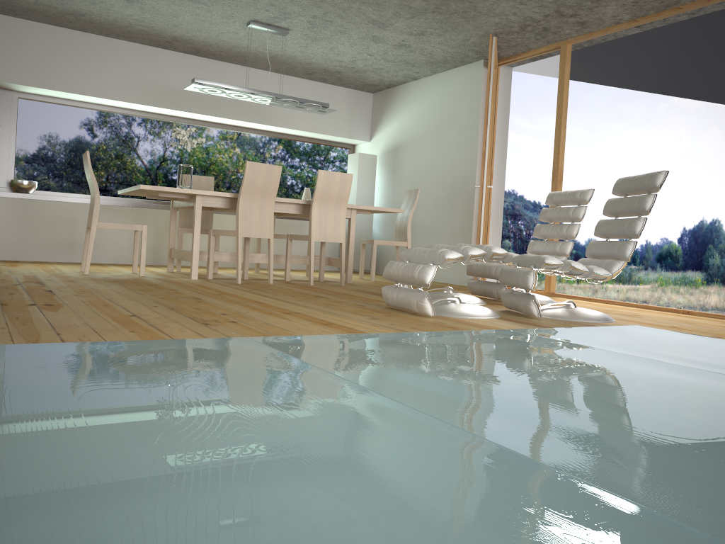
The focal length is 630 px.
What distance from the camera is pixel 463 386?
1.85 meters

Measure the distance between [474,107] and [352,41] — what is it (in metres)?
1.50

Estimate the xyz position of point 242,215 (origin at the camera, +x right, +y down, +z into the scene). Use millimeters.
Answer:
(-1002, -313, 5240)

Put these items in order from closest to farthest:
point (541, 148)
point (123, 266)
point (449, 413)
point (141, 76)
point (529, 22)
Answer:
point (449, 413)
point (529, 22)
point (123, 266)
point (141, 76)
point (541, 148)

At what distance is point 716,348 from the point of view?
3039 mm

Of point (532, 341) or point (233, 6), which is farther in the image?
point (233, 6)

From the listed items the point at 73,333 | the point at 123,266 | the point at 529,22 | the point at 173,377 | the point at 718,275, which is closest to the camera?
the point at 173,377

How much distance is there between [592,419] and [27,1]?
247 inches

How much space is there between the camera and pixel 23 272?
5007 millimetres

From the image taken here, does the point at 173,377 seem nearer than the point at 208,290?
Yes

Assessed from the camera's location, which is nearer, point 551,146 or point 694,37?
point 694,37

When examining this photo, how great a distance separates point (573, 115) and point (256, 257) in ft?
10.8

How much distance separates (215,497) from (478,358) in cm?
152

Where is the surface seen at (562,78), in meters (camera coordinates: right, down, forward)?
(1.91, -1.67, 6.00)

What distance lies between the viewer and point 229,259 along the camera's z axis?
5970 millimetres

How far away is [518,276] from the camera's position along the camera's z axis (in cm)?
393

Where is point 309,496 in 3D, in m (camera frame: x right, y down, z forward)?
(-0.08, 0.38, 0.99)

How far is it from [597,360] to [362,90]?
6.62 m

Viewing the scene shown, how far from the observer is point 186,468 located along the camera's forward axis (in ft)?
3.54

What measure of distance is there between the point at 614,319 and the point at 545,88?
1890 centimetres

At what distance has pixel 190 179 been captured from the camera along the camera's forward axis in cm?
571

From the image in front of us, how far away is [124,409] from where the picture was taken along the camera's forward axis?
1409 mm

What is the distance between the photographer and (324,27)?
6.04 meters
